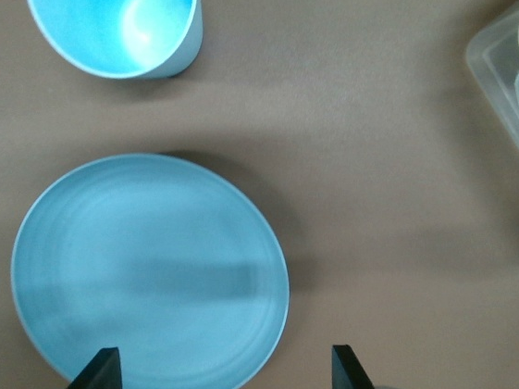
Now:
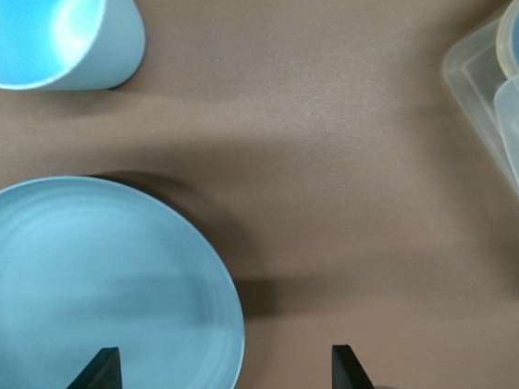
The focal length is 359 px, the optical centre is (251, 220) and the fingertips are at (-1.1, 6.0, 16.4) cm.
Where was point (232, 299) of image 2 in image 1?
[277, 269]
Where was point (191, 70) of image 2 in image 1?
[241, 60]
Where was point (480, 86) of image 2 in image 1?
[500, 70]
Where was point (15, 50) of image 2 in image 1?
[98, 43]
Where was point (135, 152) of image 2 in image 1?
[192, 133]
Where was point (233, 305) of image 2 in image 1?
[277, 275]
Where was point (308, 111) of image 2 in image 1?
[345, 95]
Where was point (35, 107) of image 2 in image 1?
[102, 93]
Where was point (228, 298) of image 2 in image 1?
[273, 269]
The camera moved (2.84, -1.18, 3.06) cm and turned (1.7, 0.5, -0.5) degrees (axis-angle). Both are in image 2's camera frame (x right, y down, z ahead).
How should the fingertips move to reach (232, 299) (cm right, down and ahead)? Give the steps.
Same point in image 1: (277, 269)
Lens distortion: small
Corrected for the turn = (277, 269) rotated by (-1.7, -0.5, 0.5) degrees = (273, 280)
Shift in x = 273 - 232 = 41 px
Pixels from centre = 273 - 251 = 22 px
Depth = (focal length · move right - pixels from centre · move ahead) / shift = (359 · 2.84 - 22 · 3.06) / 41 = (1019.56 - 67.32) / 41 = 952.24 / 41 = 23.2 cm
Right of the camera = (x - centre x) · depth / focal length = (232 - 251) · 23.2 / 359 = -1.2 cm
Down from the camera = (y - centre y) · depth / focal length = (299 - 220) · 23.2 / 359 = 5.1 cm
From the fingertips = (right, down, depth) - fingertips = (-1.2, 5.1, 23.2) - (-1.1, 6.0, 16.4) = (-0.1, -0.9, 6.8) cm
Between the fingers? no
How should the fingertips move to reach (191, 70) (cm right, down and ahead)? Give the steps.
Same point in image 1: (241, 60)
Lens distortion: small
Corrected for the turn = (241, 60) rotated by (-1.7, -0.5, 0.5) degrees = (239, 72)
Shift in x = 239 - 191 = 48 px
Pixels from centre = 239 - 251 = -12 px
Depth = (focal length · move right - pixels from centre · move ahead) / shift = (359 · 2.84 - (-12) · 3.06) / 48 = (1019.56 - (-36.72)) / 48 = 1056.28 / 48 = 22.0 cm
Right of the camera = (x - centre x) · depth / focal length = (191 - 251) · 22.0 / 359 = -3.7 cm
Down from the camera = (y - centre y) · depth / focal length = (70 - 220) · 22.0 / 359 = -9.2 cm
From the fingertips = (right, down, depth) - fingertips = (-3.7, -9.2, 22.0) - (-1.1, 6.0, 16.4) = (-2.6, -15.2, 5.6) cm
Between the fingers? no
